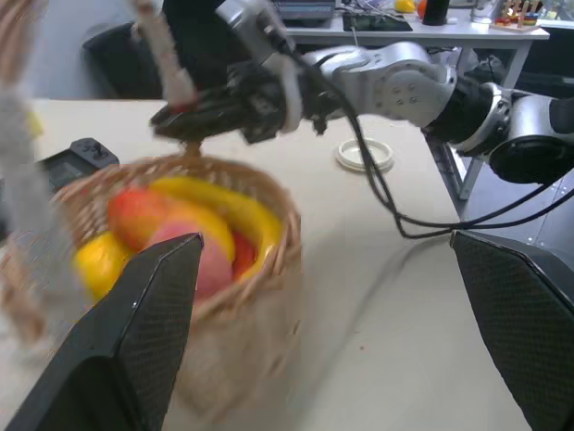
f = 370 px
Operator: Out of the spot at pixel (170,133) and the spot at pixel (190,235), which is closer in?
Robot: spot at pixel (190,235)
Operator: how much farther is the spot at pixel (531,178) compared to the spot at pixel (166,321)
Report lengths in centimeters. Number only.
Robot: 27.4
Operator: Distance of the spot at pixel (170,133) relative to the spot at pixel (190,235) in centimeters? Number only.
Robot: 24.0
